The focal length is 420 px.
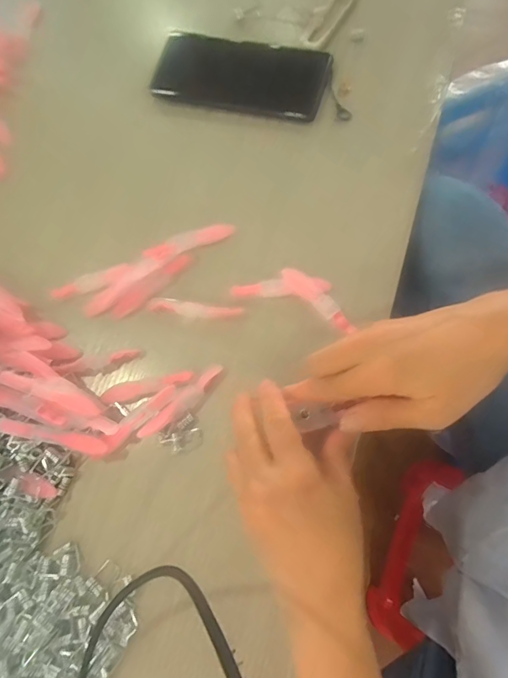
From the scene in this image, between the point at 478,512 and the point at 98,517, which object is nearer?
the point at 98,517

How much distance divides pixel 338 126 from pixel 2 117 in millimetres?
329

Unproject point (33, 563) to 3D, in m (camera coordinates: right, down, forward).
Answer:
(-0.159, 0.164, 0.304)

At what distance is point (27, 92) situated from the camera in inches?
18.07

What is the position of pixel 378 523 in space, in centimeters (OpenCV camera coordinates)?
(29.2, 43.2, 92.1)

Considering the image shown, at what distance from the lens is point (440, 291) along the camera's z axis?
0.360 metres

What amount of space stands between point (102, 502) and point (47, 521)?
0.132ft

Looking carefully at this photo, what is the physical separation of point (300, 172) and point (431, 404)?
0.811ft

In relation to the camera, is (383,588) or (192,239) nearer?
(192,239)

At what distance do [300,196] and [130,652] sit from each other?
0.377 metres

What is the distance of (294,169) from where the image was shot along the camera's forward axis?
0.385 metres

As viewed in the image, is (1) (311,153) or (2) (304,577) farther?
(1) (311,153)

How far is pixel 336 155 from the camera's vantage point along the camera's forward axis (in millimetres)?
381

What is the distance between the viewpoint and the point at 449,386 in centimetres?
22.7

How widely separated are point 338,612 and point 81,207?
39.0 cm

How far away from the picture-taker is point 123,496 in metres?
0.317

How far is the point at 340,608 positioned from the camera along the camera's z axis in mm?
212

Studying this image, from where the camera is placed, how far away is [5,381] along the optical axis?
0.327m

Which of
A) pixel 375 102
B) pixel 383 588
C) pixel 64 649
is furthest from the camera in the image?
pixel 383 588

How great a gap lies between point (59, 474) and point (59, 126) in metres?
0.334

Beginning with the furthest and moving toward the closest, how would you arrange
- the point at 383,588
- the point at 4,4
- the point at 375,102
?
the point at 383,588
the point at 4,4
the point at 375,102

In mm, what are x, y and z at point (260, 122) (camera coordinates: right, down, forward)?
(8, -195, 400)

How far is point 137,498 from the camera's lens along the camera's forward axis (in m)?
0.314
